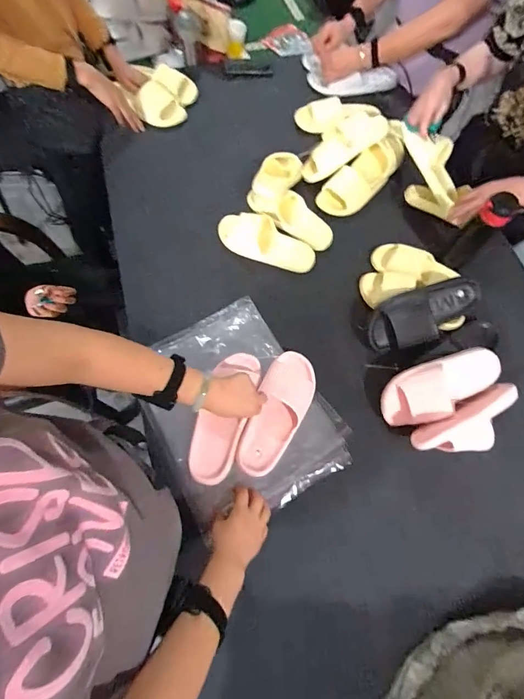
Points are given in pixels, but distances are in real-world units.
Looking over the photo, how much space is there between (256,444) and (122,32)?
5.182ft

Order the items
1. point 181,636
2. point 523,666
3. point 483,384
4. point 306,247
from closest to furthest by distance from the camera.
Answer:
point 181,636 → point 523,666 → point 483,384 → point 306,247

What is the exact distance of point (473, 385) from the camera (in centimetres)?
72.6

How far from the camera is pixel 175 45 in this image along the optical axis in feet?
4.229

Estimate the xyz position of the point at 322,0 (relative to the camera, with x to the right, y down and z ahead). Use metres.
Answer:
(0.283, -1.622, 1.667)

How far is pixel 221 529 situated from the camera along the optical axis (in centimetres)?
58.4

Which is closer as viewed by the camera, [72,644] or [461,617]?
[72,644]

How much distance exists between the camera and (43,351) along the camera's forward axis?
1.248 feet

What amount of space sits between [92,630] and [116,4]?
190.7 centimetres

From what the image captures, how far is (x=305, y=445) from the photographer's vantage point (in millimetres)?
715

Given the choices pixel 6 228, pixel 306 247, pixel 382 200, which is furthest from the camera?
pixel 6 228

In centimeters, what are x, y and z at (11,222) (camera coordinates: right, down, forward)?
(-80.3, -40.7, 114.6)

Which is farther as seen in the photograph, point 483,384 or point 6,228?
point 6,228

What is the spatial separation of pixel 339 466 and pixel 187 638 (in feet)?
1.260

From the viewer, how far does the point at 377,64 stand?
110.0cm

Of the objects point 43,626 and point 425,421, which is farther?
point 425,421

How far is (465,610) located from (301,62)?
1.571 m

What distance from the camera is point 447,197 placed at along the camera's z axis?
3.095 feet

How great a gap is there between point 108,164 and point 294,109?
61.6 centimetres

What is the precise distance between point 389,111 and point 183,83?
0.704 metres

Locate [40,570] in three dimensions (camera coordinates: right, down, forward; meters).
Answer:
(-0.159, 0.158, 0.257)

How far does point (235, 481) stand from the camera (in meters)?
0.683

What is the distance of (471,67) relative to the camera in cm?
92.1
